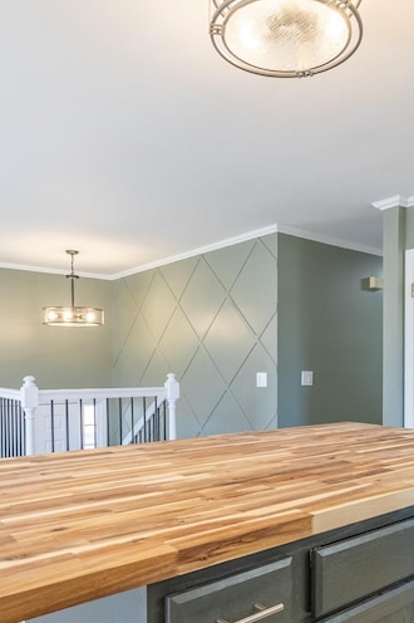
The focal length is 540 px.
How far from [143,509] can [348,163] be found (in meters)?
2.67

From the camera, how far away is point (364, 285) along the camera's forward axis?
4995 mm

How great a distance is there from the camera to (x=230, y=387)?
471 centimetres

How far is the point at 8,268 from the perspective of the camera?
600cm

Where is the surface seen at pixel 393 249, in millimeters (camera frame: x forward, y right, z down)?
(3692, 1273, -397)

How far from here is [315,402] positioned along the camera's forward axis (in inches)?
175

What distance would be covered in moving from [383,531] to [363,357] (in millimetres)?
3950

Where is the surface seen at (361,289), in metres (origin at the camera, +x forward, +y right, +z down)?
(4.98, 1.44, -0.17)

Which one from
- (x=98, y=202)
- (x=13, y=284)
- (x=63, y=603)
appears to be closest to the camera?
(x=63, y=603)

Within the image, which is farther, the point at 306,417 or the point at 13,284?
the point at 13,284

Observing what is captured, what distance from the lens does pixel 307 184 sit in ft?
11.5

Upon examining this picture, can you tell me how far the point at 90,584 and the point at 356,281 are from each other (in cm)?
463

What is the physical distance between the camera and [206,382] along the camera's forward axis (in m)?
5.01

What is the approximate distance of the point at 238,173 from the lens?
338 centimetres

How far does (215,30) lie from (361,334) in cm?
377

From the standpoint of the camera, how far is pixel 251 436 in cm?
192

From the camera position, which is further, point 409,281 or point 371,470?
point 409,281

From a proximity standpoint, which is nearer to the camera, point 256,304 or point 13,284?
point 256,304

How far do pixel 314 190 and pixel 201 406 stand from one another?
2.31m

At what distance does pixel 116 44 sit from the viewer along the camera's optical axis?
216 centimetres

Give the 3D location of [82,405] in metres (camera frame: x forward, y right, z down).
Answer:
(3.63, -0.82, 0.65)

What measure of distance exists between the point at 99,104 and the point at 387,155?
148cm

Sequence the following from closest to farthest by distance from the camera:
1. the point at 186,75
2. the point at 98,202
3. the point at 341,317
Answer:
1. the point at 186,75
2. the point at 98,202
3. the point at 341,317
